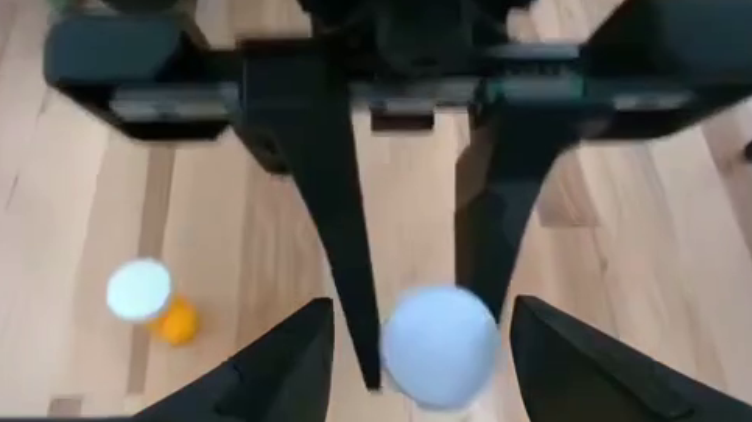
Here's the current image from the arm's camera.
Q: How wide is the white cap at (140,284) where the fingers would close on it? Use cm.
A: Best guess: 2.6 cm.
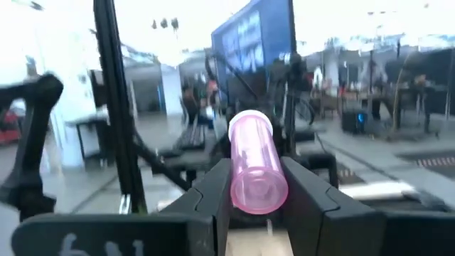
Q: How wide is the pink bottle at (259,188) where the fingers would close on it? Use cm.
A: Best guess: 2.1 cm.
